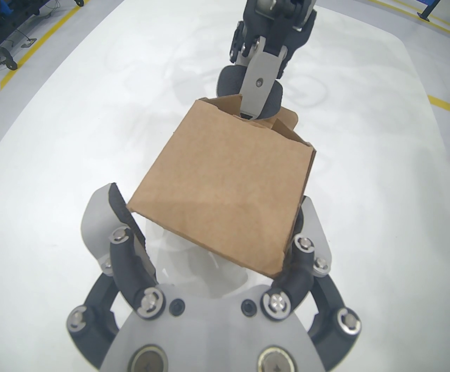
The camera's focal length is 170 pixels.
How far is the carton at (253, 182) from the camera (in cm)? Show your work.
Physical size ≈ 8.7 cm
Edge pixels: (168, 140), (300, 205)
Apparent size = √((300 - 168)² + (205 - 140)²) = 147 px
Distance from the camera = focal length × physical size / apparent size = 170 × 8.7 / 147 = 10.1 cm
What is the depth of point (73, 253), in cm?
14.7
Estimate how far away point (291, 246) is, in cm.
8.3
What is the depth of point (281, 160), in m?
0.101
